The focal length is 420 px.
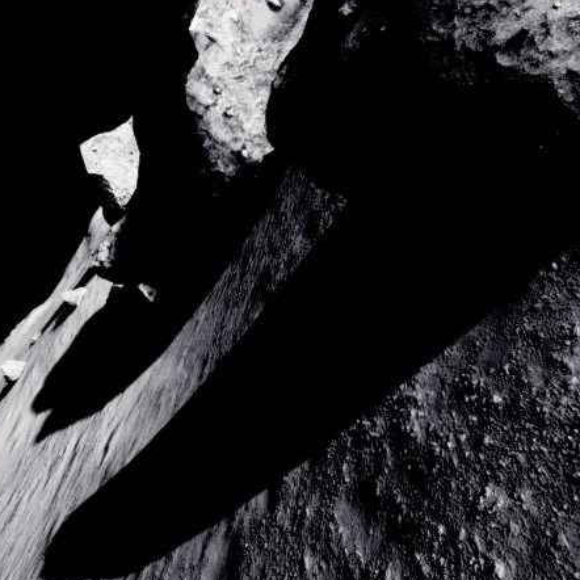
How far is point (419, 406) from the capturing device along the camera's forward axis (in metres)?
4.29

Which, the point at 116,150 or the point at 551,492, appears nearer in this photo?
the point at 551,492

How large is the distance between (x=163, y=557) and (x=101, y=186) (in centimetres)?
3112

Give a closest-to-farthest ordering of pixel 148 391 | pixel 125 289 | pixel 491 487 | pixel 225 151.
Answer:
pixel 491 487 → pixel 225 151 → pixel 148 391 → pixel 125 289

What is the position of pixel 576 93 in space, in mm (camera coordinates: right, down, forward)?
(2102, -1448, 3370)

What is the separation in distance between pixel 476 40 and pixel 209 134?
38.6 feet

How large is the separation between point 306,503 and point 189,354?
10945 millimetres

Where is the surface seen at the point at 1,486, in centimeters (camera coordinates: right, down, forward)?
(-1854, 1261, 2499)

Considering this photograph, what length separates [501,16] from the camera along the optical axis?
371 cm

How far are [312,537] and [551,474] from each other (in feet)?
8.84

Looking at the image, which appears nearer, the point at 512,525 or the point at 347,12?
the point at 512,525

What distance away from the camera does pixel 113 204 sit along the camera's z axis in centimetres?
3330

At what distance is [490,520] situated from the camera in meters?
3.06

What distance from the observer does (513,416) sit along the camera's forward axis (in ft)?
11.0

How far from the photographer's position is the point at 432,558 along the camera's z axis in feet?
10.7

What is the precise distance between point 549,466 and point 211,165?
13592mm

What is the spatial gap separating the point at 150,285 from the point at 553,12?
16349 mm

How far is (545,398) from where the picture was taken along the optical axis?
3.22 meters

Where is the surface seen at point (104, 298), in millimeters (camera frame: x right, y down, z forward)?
(-15297, 737, 33071)

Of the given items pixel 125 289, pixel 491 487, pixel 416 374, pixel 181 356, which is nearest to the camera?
pixel 491 487

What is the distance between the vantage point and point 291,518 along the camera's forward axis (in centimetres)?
510

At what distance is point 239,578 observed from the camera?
17.5ft

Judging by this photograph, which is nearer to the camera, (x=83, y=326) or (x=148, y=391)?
(x=148, y=391)
